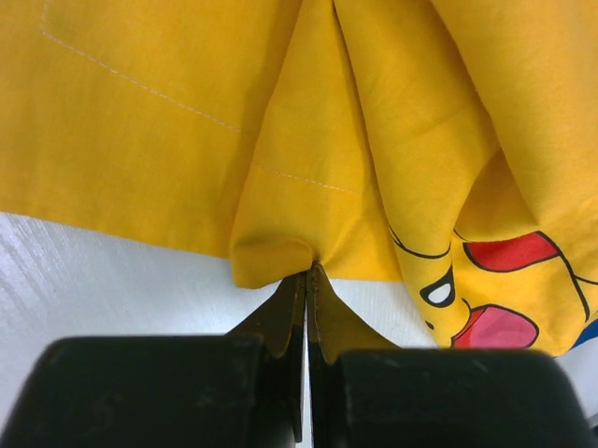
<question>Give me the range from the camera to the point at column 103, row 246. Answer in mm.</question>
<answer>Estimated at 113 mm.</answer>
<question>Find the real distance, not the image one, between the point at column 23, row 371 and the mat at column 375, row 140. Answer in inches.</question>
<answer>My estimate is 5.7 in.</answer>
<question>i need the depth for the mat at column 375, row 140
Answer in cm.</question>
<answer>Roughly 12.8 cm from the viewpoint.</answer>
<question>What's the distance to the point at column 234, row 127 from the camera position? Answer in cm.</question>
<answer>That's 11.5 cm.</answer>
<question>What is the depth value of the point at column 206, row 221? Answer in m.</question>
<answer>It's 0.123 m away.</answer>
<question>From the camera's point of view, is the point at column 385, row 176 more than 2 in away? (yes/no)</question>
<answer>yes</answer>
